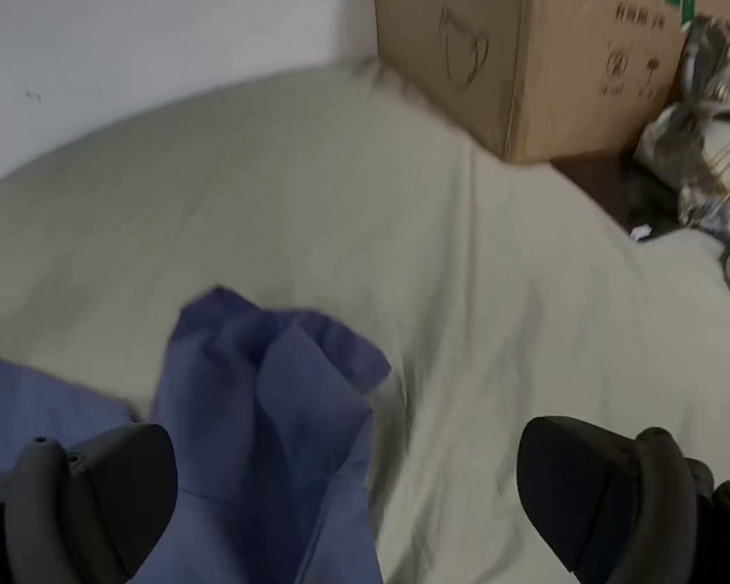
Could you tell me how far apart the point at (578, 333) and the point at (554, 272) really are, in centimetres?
Approx. 6 centimetres.
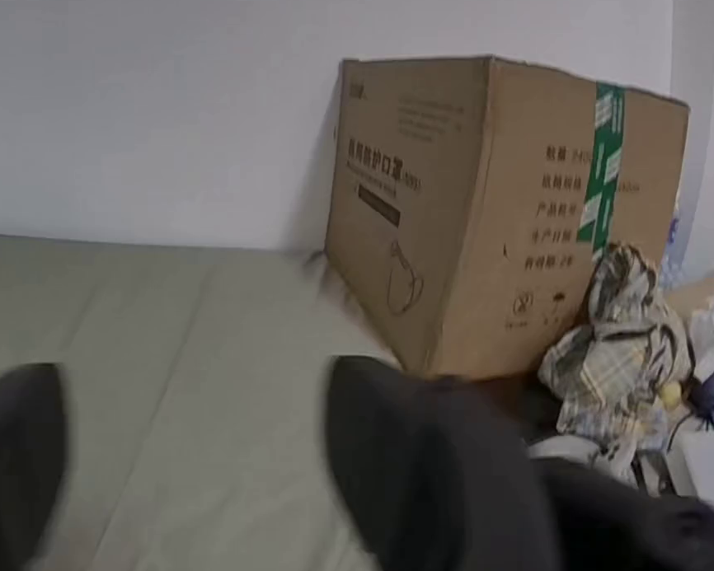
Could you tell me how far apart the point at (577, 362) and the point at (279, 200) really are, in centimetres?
Approx. 79 centimetres.
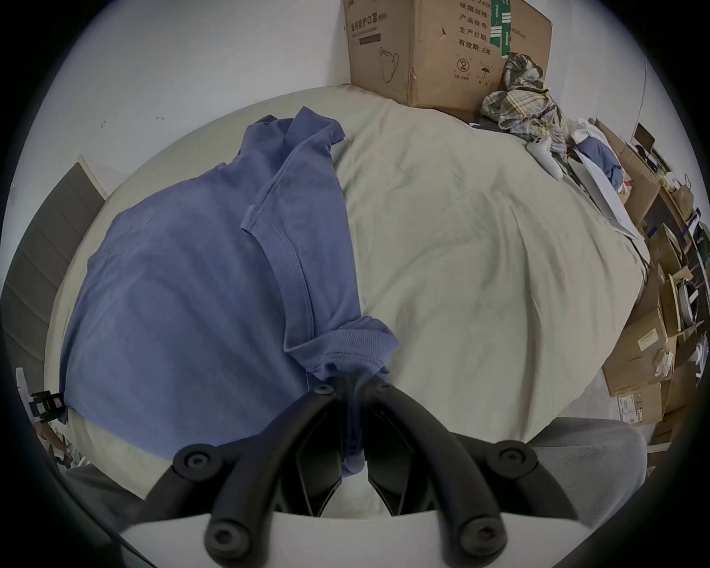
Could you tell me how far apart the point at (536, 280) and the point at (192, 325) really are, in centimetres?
Approx. 28 centimetres.
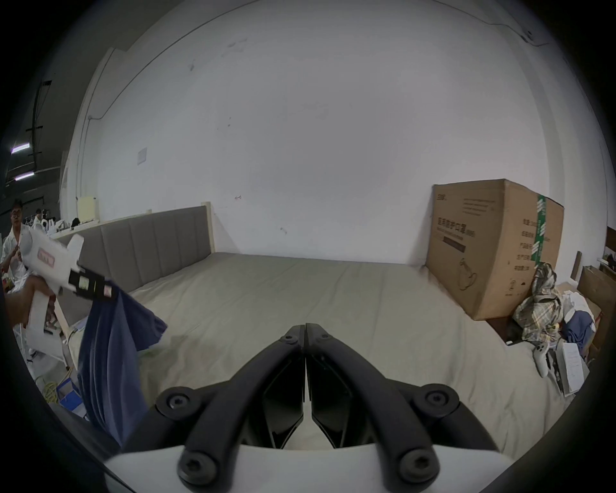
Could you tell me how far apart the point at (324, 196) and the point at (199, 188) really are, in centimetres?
Approx. 97 centimetres.
